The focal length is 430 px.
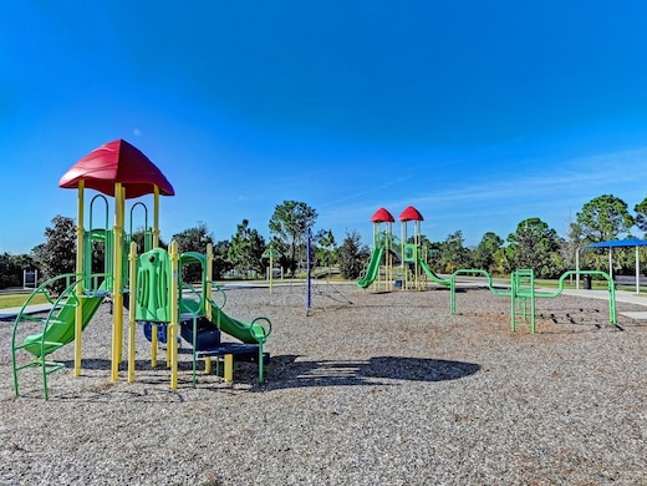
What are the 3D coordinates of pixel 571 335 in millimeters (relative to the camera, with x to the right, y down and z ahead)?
(4862, 1828, 8381)

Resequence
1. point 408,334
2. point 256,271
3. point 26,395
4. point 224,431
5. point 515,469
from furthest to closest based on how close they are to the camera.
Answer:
point 256,271 → point 408,334 → point 26,395 → point 224,431 → point 515,469

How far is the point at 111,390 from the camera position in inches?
191

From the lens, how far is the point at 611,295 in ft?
30.1

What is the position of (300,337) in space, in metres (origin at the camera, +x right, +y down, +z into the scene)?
(-0.45, 1.85, 8.29)

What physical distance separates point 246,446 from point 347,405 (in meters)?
1.28

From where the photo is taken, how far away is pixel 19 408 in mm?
4250

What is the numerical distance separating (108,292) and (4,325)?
255 inches

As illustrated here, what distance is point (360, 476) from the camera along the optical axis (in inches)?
112

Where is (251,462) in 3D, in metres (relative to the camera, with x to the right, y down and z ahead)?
(-0.52, 1.58, 3.04)

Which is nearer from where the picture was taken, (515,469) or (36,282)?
(515,469)

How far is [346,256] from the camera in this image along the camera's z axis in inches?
1253

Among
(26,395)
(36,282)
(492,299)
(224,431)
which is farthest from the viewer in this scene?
(36,282)

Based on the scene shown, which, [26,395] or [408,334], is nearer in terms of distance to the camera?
[26,395]

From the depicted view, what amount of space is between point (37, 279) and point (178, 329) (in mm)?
22049

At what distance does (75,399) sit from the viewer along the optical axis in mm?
4551

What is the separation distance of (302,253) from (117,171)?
37490 millimetres

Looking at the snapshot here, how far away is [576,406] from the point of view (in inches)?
168

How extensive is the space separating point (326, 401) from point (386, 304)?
1056cm

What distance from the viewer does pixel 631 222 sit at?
41.0 meters

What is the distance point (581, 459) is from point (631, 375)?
313 centimetres

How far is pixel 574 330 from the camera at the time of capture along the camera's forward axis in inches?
352

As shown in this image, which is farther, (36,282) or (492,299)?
(36,282)
